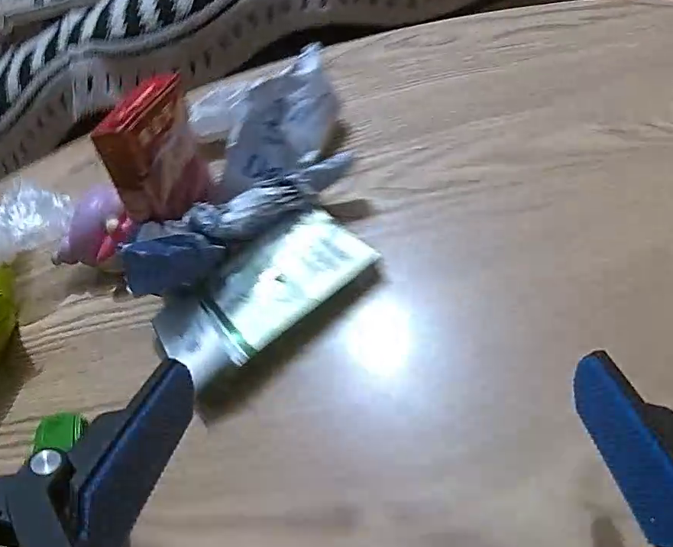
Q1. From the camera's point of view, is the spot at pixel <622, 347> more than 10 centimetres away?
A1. yes

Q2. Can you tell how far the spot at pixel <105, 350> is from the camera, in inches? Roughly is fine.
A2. Estimated at 9 inches.

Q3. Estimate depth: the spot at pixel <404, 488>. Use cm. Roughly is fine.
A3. Roughly 16 centimetres from the viewpoint.

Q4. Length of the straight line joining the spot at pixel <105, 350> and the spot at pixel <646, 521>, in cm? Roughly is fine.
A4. About 25 centimetres apart.

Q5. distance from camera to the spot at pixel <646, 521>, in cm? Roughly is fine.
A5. Estimated at 7 centimetres.

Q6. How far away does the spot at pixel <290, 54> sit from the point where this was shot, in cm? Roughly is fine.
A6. Estimated at 72 centimetres.

